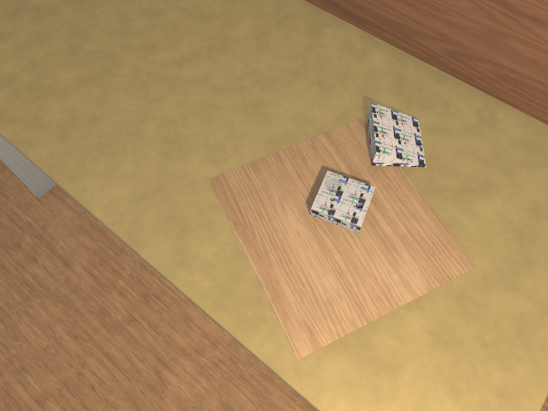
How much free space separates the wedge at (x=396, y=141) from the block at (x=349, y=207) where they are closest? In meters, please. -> 0.07
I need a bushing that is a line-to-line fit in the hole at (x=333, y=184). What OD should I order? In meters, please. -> 0.04
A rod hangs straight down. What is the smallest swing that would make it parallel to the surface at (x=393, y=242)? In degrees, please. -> 90
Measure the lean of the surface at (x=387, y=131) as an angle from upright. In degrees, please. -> 67
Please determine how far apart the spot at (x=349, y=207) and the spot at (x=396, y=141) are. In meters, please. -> 0.22
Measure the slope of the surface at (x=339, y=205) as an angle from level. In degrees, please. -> 0
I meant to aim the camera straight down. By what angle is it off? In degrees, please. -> 29
